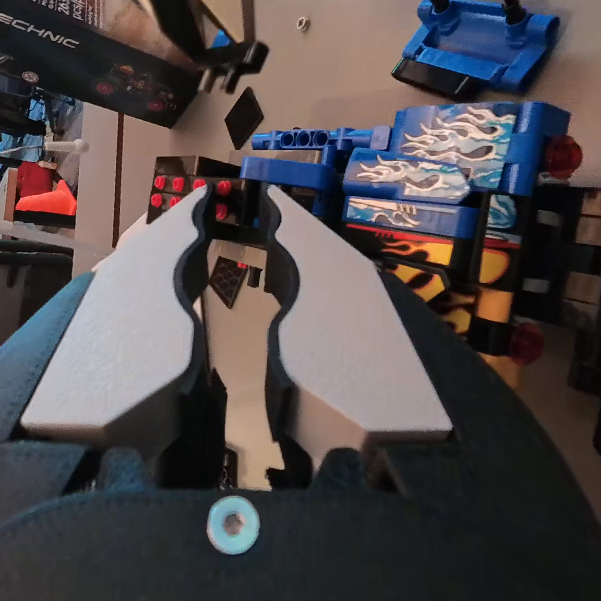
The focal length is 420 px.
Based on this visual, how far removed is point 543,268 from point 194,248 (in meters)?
0.096

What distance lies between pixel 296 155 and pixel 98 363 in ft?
0.355

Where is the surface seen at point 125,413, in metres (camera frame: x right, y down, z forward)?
(-0.028, 0.017, 0.065)

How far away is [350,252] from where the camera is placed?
0.103 metres

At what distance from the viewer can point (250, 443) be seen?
267 millimetres

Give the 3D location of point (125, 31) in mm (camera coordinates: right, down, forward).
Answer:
(-127, -196, 263)

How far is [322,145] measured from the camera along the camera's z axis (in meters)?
0.150

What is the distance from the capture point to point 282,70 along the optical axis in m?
0.250

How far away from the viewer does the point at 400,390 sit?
0.076 m

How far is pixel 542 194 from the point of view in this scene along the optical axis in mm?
126

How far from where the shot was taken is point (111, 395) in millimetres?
67

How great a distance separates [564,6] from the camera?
148 mm

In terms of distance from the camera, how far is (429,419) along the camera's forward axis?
2.83 inches

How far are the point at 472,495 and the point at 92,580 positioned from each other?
0.157ft

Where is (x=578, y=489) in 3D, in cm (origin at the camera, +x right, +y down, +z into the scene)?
(3.6, 2.4, 6.7)
